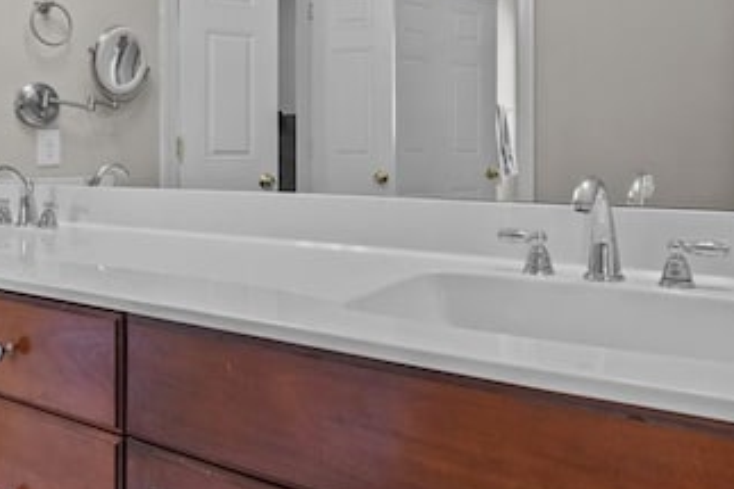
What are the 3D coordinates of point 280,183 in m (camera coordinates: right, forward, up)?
(-0.17, 1.61, 0.13)

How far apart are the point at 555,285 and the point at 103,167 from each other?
1.28m

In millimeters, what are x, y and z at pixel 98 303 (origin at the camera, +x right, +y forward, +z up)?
(-334, 1016, -71)

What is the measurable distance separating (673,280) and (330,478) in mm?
546

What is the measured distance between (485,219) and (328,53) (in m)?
0.48

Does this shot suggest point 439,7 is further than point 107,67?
No

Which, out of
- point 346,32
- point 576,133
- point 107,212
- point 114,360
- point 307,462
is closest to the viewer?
point 307,462

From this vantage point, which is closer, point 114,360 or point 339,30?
point 114,360

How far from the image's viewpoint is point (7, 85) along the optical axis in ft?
7.05

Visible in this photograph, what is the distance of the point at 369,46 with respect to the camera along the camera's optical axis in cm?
147

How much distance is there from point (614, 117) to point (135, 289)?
75cm

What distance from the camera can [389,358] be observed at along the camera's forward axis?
745mm

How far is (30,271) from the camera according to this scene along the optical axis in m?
1.19

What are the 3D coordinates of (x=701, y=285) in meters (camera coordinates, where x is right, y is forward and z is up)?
(0.46, 1.06, -0.05)

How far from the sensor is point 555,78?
4.12 ft

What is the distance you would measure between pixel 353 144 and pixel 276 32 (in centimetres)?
31

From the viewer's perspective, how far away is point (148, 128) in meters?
1.86

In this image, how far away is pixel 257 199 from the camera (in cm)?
165

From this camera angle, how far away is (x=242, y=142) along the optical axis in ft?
5.53

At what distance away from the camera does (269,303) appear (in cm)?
91

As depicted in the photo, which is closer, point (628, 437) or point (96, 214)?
point (628, 437)

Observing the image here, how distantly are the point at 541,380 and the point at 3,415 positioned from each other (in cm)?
85

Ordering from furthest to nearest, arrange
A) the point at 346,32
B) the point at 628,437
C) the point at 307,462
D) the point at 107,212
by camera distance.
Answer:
the point at 107,212 → the point at 346,32 → the point at 307,462 → the point at 628,437
